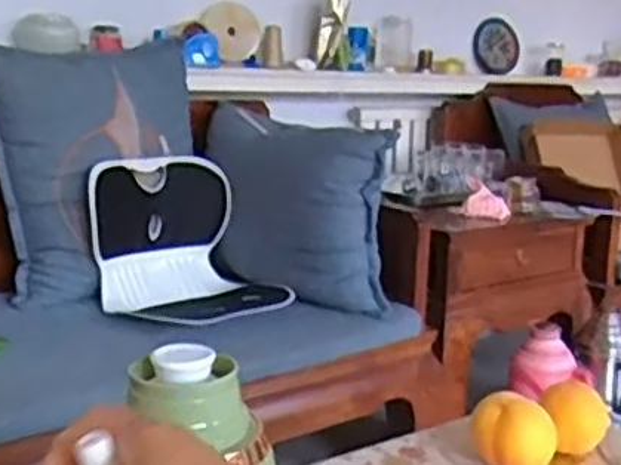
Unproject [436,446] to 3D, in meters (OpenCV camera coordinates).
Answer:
(0.142, 0.242, 0.993)

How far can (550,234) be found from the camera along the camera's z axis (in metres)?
2.117

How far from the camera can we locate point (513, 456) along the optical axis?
90.9 cm

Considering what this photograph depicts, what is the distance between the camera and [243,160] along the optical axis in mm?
1949

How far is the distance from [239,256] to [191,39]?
0.513m

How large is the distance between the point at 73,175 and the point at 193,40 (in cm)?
45.9

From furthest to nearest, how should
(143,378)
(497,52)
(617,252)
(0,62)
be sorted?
(497,52) > (617,252) > (0,62) > (143,378)

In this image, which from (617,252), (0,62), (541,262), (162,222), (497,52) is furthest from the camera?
(497,52)

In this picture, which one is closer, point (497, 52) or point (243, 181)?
point (243, 181)

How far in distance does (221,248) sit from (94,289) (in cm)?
32.1

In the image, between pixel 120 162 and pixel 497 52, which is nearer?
pixel 120 162

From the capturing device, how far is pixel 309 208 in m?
1.866

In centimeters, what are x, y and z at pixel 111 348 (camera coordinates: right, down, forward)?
(-37.8, 22.1, 170.0)

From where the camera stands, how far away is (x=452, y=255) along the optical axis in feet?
6.438

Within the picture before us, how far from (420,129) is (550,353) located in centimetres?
95.2

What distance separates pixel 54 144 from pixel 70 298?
31.9 centimetres

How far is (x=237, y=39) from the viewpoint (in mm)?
2272

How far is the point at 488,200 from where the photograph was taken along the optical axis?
213.5cm

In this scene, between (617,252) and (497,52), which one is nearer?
(617,252)

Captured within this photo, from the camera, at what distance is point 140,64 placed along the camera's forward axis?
74.69 inches

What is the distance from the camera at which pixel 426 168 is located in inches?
94.44

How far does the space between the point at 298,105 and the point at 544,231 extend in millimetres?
720

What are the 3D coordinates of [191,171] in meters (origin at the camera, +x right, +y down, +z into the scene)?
(-0.259, -0.135, 1.949)
